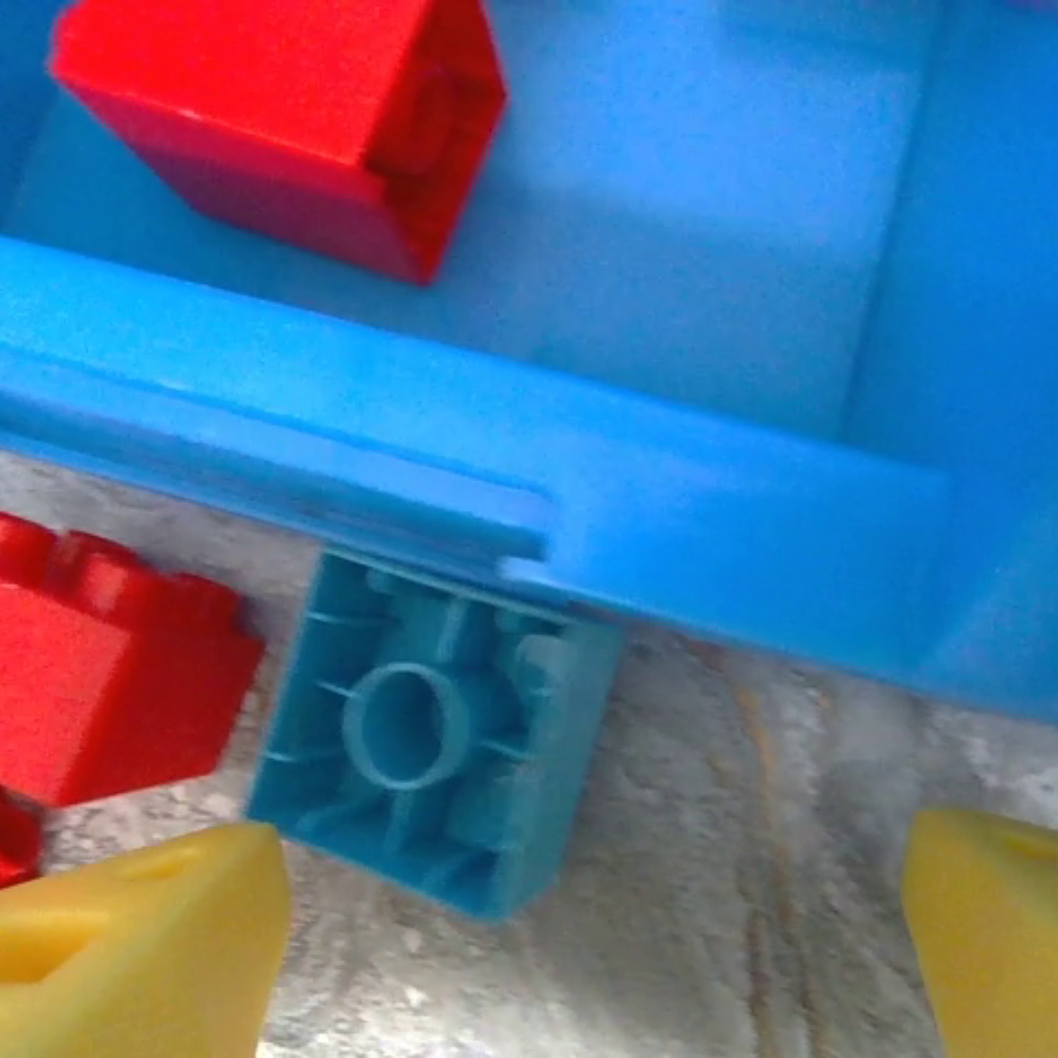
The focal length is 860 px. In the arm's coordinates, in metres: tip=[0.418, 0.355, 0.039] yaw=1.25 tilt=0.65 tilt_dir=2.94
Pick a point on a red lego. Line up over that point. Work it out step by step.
Red lego: pixel (56, 664)
Going straight down, the gripper lands at: (607, 832)
Gap right in the picture ≈ -0.055 m
Gap up in the picture ≈ 0.021 m
Picture right, in the arm's axes = (cos(yaw), sin(yaw)) = (cos(1.25), sin(1.25)) = (0.315, 0.949)
Picture up, in the arm's axes = (-sin(yaw), cos(yaw)) = (-0.949, 0.315)
Move = gap right · picture right + gap up · picture up = -0.055 · (0.315, 0.949) + 0.021 · (-0.949, 0.315) = (-0.037, -0.046) m
Target = tip + move = (0.418, 0.355) + (-0.037, -0.046) = (0.381, 0.309) m
Length of the move = √((-0.037)² + (-0.046)²) = 0.059 m
Already lined up (within 0.02 m)? 0.059 ≥ 0.02, so no
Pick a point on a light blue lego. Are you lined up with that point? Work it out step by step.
Light blue lego: pixel (433, 730)
Going straight down, the gripper lands at: (607, 832)
Gap right in the picture ≈ -0.019 m
Gap up in the picture ≈ 0.013 m
Picture right, in the arm's axes = (cos(yaw), sin(yaw)) = (cos(1.25), sin(1.25)) = (0.315, 0.949)
Picture up, in the arm's axes = (-sin(yaw), cos(yaw)) = (-0.949, 0.315)
Move = gap right · picture right + gap up · picture up = -0.019 · (0.315, 0.949) + 0.013 · (-0.949, 0.315) = (-0.018, -0.014) m
Target = tip + move = (0.418, 0.355) + (-0.018, -0.014) = (0.400, 0.341) m
Length of the move = √((-0.018)² + (-0.014)²) = 0.023 m
Lined up (within 0.02 m)? 0.023 ≥ 0.02, so no
